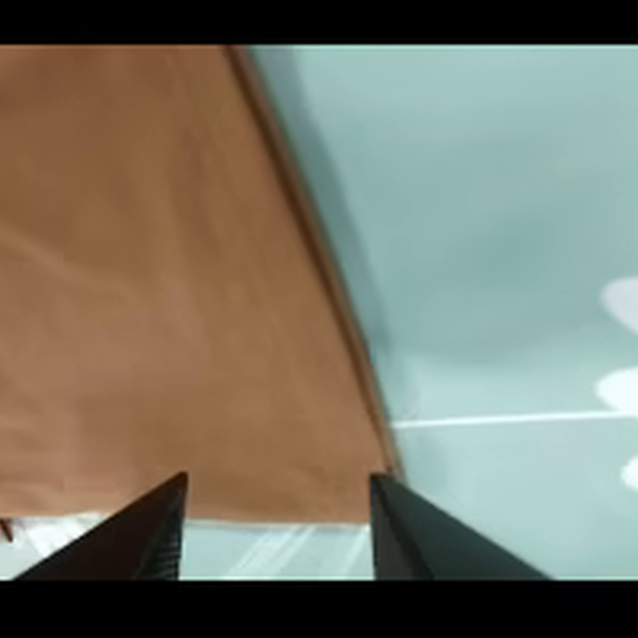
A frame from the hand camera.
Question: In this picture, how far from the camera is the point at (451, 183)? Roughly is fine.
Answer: About 172 mm

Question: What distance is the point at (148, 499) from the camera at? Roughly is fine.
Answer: About 169 mm

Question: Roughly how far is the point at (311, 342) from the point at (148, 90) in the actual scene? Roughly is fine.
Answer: About 84 mm

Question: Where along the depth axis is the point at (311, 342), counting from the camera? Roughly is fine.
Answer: About 213 mm

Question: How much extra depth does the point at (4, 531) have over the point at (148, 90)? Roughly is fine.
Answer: About 173 mm

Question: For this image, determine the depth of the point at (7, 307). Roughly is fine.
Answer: About 281 mm

